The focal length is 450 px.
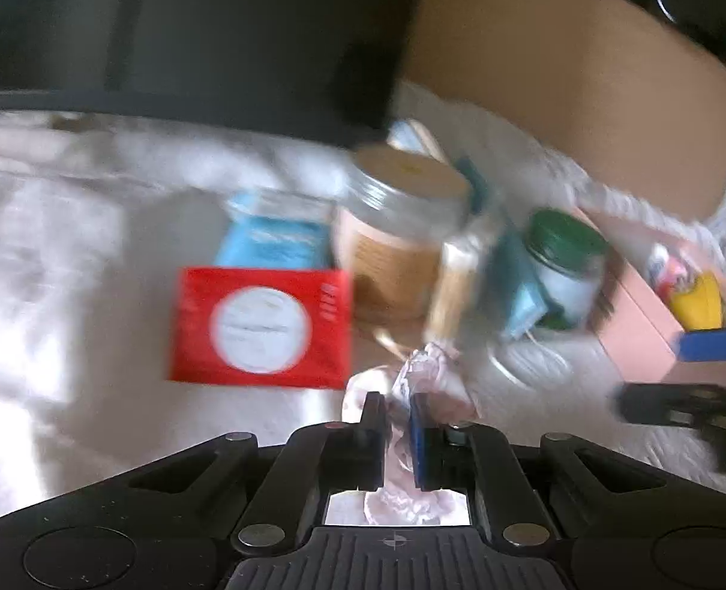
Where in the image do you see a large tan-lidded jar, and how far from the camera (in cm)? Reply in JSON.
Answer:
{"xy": [398, 236], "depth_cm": 24.8}

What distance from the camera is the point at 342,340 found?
245 millimetres

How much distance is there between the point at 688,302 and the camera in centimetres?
30.3

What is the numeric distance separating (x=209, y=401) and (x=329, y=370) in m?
0.066

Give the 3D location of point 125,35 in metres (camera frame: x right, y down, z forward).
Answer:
(-0.184, -0.194, 0.261)

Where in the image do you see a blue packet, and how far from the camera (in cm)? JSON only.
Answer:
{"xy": [272, 239], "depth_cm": 26.8}

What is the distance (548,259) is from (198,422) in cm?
24.3

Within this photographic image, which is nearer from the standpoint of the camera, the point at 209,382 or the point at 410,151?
the point at 209,382

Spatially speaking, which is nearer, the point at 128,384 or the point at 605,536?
the point at 605,536

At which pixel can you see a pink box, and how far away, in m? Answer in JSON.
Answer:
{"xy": [650, 326], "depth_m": 0.278}

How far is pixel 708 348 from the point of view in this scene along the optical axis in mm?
199

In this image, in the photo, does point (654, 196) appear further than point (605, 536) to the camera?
Yes

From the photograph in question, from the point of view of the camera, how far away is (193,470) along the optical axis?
77mm

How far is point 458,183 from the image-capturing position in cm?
26.3

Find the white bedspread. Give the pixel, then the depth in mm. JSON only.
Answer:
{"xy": [32, 272], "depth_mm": 202}

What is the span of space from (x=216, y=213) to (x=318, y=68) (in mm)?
126

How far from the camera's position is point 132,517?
0.198 ft

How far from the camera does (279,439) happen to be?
208 millimetres

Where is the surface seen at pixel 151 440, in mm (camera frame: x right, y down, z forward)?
(-101, 68, 187)

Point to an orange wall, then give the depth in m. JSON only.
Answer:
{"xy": [572, 68], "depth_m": 0.392}

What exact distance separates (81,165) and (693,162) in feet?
2.194

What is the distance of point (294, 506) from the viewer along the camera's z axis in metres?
0.067

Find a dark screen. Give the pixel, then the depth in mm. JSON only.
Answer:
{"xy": [170, 2], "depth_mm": 251}
